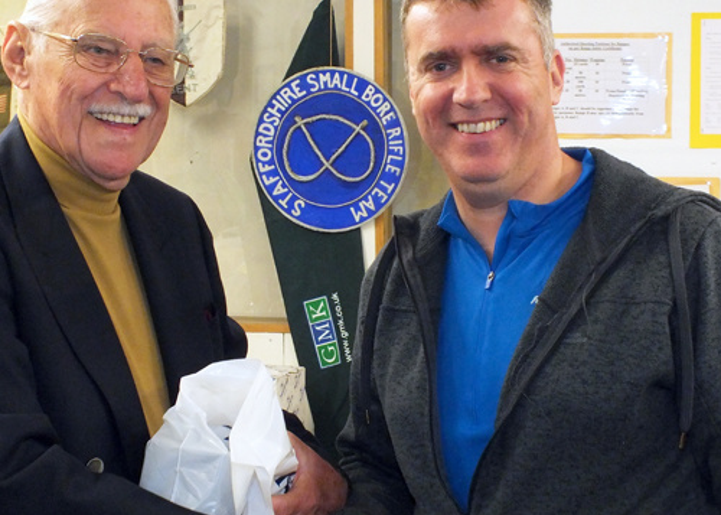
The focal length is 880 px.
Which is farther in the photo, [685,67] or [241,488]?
[685,67]

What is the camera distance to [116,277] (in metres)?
1.31

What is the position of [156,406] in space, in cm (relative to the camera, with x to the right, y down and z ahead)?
(-30, 22, 129)

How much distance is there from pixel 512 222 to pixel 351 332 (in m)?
1.26

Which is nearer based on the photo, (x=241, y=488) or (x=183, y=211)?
(x=241, y=488)

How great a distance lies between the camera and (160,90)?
1342 mm

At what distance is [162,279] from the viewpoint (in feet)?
4.45

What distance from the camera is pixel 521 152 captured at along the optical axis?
4.04 ft

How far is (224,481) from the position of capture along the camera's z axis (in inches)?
47.6

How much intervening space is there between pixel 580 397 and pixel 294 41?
169 cm

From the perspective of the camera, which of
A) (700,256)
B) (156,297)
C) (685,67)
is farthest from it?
(685,67)

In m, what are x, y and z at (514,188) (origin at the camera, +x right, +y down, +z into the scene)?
(0.22, -0.10, 1.24)

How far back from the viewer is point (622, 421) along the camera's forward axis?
3.58 ft

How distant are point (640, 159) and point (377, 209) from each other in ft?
2.33

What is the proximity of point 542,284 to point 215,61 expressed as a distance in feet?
5.01

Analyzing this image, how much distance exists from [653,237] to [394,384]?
1.39 ft

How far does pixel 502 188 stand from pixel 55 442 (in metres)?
0.69

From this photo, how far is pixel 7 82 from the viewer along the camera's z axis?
8.51ft

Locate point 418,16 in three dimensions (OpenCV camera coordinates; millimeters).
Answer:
(84, -344, 1269)

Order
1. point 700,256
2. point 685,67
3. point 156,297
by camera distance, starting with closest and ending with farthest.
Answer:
1. point 700,256
2. point 156,297
3. point 685,67

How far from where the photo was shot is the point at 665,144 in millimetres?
2313

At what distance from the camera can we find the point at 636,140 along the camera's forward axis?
2.33m
